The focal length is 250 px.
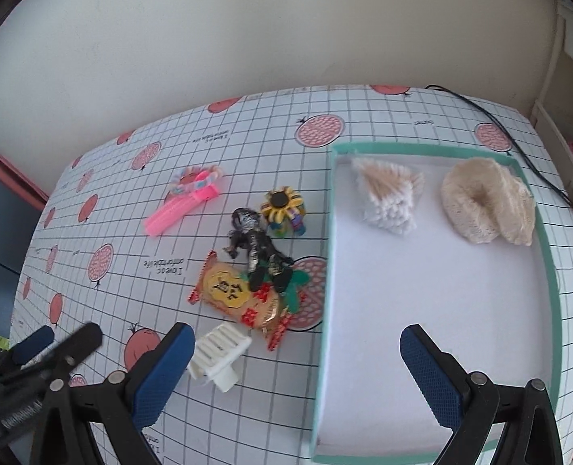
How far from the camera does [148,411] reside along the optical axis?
0.054m

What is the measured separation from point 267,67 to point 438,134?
0.314 metres

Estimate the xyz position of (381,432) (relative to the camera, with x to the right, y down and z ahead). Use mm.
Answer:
(74, 155, 133)

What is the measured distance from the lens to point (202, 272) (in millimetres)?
232

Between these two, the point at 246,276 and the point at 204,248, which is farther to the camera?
the point at 204,248

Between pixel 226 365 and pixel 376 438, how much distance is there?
13.5 centimetres

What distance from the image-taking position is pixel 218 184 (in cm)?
30.4

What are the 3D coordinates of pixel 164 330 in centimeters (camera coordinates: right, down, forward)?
(-13.3, 10.3, 22.7)

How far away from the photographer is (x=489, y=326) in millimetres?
144

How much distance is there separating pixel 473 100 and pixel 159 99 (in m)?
0.620

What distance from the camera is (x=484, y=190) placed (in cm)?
17.6

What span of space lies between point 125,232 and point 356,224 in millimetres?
332

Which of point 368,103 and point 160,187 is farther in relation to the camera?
point 160,187

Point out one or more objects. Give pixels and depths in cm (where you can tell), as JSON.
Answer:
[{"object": "sunflower toy", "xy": [283, 206], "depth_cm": 20.9}, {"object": "cream knitted scrunchie", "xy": [488, 206], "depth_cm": 17.0}, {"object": "pink comb", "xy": [180, 210], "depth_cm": 28.2}, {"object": "white clip", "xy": [218, 352], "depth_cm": 16.9}, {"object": "teal-rimmed white tray", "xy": [548, 257]}, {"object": "yellow snack packet", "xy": [234, 293], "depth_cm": 20.0}]

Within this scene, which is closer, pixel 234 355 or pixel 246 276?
pixel 234 355

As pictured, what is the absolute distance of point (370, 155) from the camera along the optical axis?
240mm

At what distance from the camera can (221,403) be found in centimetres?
17.6

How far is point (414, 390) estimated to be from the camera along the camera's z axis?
0.470 feet
